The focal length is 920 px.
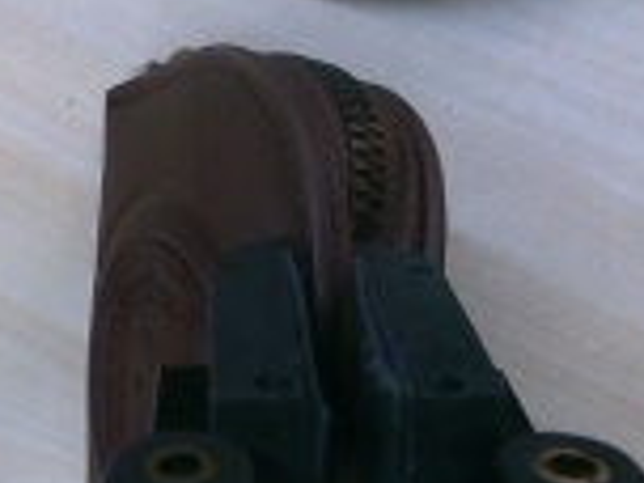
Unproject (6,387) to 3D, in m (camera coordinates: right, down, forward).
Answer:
(-0.072, 0.033, 0.204)

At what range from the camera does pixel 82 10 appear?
0.20 metres

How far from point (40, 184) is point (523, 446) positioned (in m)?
0.15

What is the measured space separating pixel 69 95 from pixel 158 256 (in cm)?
5.9

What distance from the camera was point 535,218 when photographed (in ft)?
0.63

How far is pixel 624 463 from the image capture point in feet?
0.24

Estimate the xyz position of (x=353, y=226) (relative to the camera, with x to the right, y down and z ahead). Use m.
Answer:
(0.004, -0.002, 0.122)

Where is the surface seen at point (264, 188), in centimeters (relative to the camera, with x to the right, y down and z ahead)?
(-0.8, -0.7, 12.9)

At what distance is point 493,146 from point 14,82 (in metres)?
0.10

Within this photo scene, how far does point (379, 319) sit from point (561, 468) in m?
0.03

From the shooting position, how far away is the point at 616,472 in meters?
0.07

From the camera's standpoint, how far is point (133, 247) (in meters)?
0.17

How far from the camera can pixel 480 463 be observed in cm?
7.9

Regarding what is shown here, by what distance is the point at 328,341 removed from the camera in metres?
0.11

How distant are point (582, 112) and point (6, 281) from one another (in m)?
0.13

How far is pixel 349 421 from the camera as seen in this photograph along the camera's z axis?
0.306 ft

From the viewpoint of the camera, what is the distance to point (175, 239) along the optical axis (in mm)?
152

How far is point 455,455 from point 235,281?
1.24 inches
